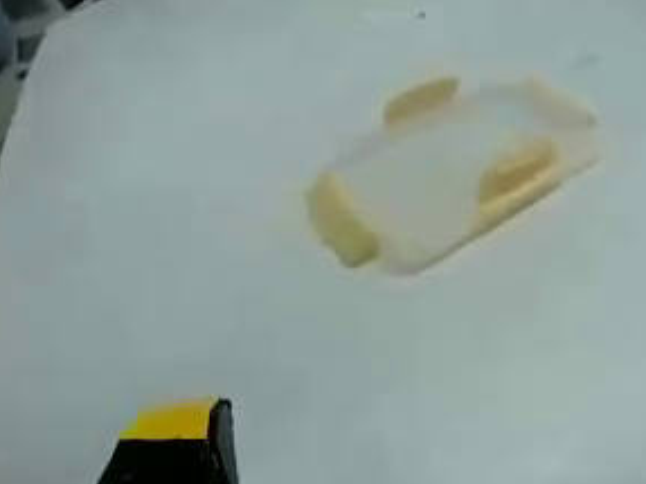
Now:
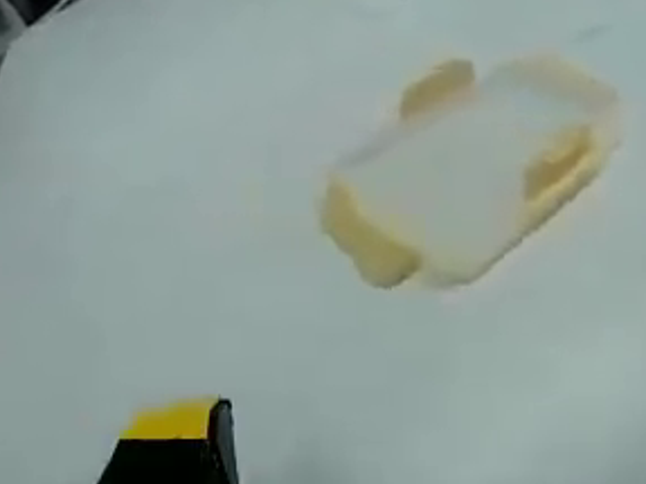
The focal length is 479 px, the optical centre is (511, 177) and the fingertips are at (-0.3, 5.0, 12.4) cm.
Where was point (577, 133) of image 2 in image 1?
[541, 147]
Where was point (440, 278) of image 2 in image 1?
[401, 267]
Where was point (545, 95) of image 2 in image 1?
[525, 113]
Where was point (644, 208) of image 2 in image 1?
[598, 220]
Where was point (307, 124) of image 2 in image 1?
[307, 127]
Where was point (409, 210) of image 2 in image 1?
[382, 207]
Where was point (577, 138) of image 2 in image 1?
[540, 151]
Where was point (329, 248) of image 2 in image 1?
[310, 234]
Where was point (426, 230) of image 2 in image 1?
[393, 224]
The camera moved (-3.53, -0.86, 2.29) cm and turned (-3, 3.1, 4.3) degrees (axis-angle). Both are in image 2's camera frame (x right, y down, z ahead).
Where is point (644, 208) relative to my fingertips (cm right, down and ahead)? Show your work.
In image 1: (598, 220)
Lens distortion: small
Corrected for the turn = (598, 220) rotated by (3, -3.1, -4.3) degrees = (573, 189)
Disparity in x = 573 - 644 = -71 px
Pixels from centre = 573 - 511 = 62 px
Depth = (focal length · move right - pixels from centre · move ahead) / disparity = (479 · (-3.53) - 62 · 2.29) / (-71) = (-1690.87 - 141.98) / (-71) = -1832.85 / (-71) = 25.8 cm
Right of the camera ≈ 7.4 cm
Down from the camera ≈ 1.7 cm
From the fingertips = (right, down, depth) - fingertips = (7.4, 1.7, 25.8) - (-0.3, 5.0, 12.4) = (7.7, -3.3, 13.4) cm
Between the fingers? no
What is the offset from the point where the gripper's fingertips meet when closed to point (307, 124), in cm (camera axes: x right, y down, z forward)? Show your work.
In image 1: (307, 127)
Lens distortion: large, but it mostly cancels out here
Corrected for the turn = (307, 127) rotated by (3, -3.1, -4.3) degrees = (270, 117)
Disparity in x = 270 - 307 = -37 px
Pixels from centre = 270 - 511 = -241 px
Depth = (focal length · move right - pixels from centre · move ahead) / disparity = (479 · (-3.53) - (-241) · 2.29) / (-37) = (-1690.87 - (-551.89)) / (-37) = -1138.98 / (-37) = 30.8 cm
Right of the camera ≈ -14.1 cm
Down from the camera ≈ -3.7 cm
From the fingertips = (right, down, depth) - fingertips = (-14.1, -3.7, 30.8) - (-0.3, 5.0, 12.4) = (-13.8, -8.7, 18.4) cm
Between the fingers? no
